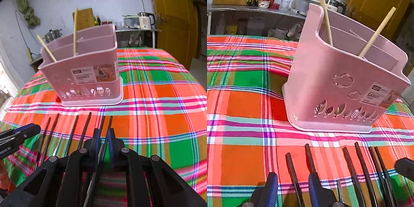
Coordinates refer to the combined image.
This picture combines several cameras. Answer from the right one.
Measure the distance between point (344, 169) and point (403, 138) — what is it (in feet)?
0.602

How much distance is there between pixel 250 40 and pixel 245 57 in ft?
0.553

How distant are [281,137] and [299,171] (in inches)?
1.75

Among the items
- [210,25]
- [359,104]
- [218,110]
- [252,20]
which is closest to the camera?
[218,110]

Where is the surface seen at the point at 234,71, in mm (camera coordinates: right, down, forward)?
(-119, -56, 223)

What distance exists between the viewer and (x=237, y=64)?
241 millimetres

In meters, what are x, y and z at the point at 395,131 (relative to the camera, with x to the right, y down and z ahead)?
(0.176, 0.048, 0.277)

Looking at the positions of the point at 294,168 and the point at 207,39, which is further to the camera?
the point at 207,39

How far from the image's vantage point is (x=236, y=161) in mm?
127

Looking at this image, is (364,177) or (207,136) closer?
(207,136)

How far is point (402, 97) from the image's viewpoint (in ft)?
8.698

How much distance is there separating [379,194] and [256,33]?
1.530 meters

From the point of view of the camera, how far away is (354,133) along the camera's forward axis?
22.7 cm

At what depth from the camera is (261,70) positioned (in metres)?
0.244

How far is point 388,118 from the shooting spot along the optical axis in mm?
305

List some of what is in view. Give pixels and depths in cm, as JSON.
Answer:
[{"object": "black chopsticks", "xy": [365, 171], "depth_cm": 17.1}]

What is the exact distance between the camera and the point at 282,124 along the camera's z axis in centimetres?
18.6

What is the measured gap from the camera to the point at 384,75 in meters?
0.159
